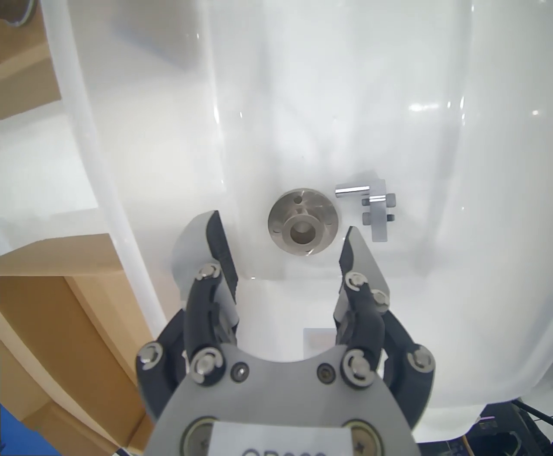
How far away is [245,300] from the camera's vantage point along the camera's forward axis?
0.670 feet

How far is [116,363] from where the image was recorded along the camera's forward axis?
282mm

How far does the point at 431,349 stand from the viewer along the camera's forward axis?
8.06 inches

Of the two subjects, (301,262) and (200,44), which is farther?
(301,262)

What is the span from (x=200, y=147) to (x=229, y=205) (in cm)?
4.7

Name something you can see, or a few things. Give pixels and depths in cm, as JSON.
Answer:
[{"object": "round metal flange", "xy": [302, 226], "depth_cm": 15.2}, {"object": "small metal bracket", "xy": [377, 208], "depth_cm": 14.1}]

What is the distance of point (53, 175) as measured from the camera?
6.55 inches

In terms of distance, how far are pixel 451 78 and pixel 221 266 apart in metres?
0.179

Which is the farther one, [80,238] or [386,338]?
[80,238]

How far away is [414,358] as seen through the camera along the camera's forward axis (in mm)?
65

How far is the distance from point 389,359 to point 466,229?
0.147 metres

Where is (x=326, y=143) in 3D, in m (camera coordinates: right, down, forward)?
(0.038, -0.059, 0.142)

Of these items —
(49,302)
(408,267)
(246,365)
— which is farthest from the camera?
(49,302)

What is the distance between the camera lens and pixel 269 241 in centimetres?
17.4

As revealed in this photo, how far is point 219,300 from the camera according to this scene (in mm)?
88

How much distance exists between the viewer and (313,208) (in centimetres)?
15.0

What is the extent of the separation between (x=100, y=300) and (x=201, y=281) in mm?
228

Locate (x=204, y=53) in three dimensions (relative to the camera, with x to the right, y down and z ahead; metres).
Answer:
(-0.044, -0.113, 0.128)
